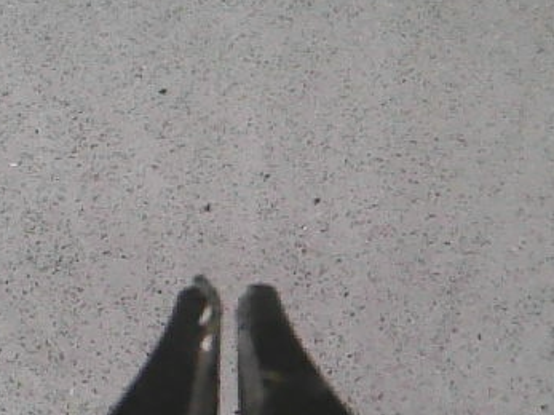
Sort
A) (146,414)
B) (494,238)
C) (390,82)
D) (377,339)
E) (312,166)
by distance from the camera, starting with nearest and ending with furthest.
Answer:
(146,414)
(377,339)
(494,238)
(312,166)
(390,82)

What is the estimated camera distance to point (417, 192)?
432 millimetres

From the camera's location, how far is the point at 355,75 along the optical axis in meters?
0.481

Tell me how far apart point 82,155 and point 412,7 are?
0.236m

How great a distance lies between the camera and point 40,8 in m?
0.524

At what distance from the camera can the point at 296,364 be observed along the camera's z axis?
0.297 feet

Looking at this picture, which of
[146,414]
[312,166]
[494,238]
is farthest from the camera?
[312,166]

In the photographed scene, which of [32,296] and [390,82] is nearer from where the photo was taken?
[32,296]

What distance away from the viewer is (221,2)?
0.522m

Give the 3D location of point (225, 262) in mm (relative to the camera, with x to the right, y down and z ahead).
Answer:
(-27, 29, 411)

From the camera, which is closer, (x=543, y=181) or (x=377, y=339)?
(x=377, y=339)

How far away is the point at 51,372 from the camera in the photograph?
37.9cm

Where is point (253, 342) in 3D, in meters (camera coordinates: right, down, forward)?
(-0.003, 0.016, 0.096)

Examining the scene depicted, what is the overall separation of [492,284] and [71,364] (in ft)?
0.687

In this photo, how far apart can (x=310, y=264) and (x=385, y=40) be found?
0.169 m

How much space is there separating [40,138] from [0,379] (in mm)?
148

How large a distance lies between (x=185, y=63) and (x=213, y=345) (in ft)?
1.358

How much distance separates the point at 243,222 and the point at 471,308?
0.401 ft

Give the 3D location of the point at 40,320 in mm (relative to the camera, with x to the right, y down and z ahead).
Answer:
(-119, 57, 394)

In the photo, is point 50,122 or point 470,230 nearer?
point 470,230

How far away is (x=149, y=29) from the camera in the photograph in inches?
20.03

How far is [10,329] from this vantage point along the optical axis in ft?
1.285

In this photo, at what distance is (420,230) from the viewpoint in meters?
0.419
